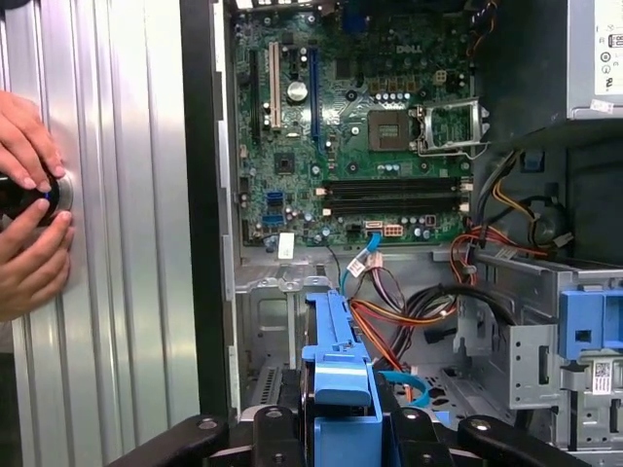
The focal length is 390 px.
The blue carrier at (x=336, y=365) sits 13 cm from the camera.
The camera is separated from the spot at pixel (x=361, y=426) by 11 cm.
The additional distance from the camera to the spot at pixel (x=151, y=227), beyond the spot at pixel (x=389, y=358), is 7 cm.
From the look of it, the spot at pixel (x=427, y=117) is 39 cm from the camera.
Measured from the camera, the spot at pixel (x=83, y=58) is 42 cm away.
The actual distance between the spot at pixel (x=83, y=58) and the blue carrier at (x=336, y=365) is close to 45 cm.
